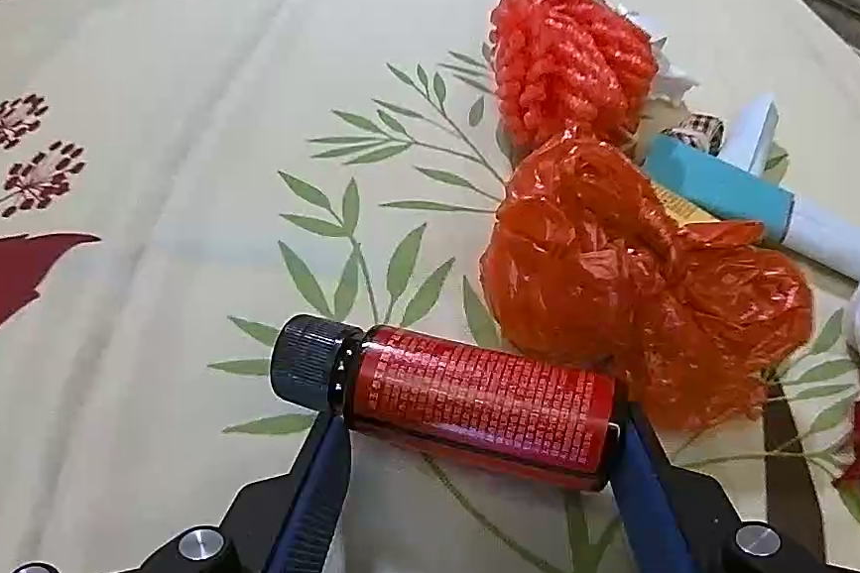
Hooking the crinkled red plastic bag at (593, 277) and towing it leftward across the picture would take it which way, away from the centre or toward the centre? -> toward the centre
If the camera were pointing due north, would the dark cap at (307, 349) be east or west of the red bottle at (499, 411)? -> west
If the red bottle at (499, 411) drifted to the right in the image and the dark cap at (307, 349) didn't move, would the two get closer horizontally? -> no
